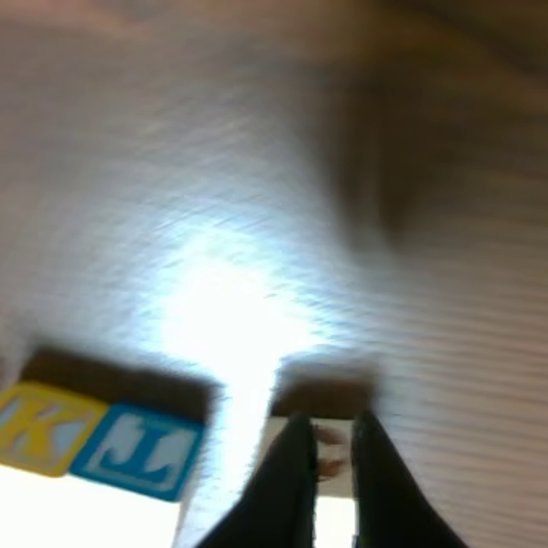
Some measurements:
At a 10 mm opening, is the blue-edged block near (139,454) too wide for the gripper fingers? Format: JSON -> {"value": true}
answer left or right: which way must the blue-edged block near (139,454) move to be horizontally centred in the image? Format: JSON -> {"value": "right"}
